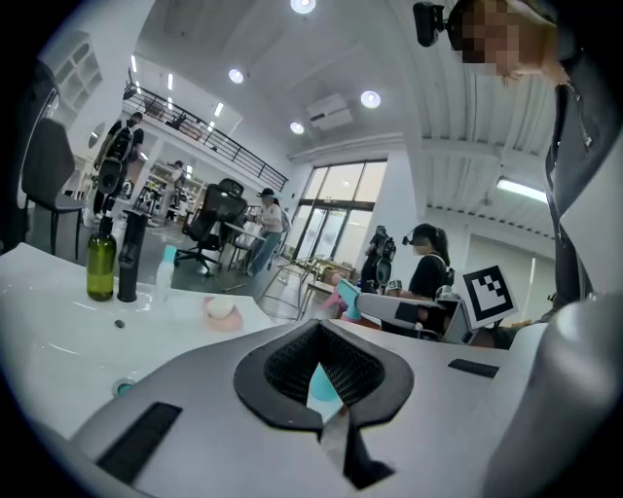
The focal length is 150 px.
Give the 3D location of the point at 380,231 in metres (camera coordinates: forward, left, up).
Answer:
(2.679, -1.236, 0.291)

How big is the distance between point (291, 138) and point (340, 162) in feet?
7.856

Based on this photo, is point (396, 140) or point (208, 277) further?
point (396, 140)

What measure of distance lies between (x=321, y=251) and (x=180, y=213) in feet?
14.934

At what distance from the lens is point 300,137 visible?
5.348 m

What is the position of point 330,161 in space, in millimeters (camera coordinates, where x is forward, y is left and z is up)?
(5324, -591, 3372)

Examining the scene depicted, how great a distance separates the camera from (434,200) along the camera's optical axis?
252.8cm

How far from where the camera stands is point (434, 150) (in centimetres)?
133.9

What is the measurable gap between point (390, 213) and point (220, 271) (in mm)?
3740

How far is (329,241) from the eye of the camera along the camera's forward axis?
15.255ft

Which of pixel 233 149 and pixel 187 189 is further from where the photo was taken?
pixel 233 149

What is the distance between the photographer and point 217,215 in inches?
55.68

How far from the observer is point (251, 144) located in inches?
186.55

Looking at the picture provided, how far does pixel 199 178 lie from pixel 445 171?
6585 mm

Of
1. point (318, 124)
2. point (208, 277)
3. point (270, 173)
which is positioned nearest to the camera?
point (208, 277)

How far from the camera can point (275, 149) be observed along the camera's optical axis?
212.98 inches

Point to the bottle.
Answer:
[320,387]

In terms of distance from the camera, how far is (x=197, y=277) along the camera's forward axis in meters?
1.287
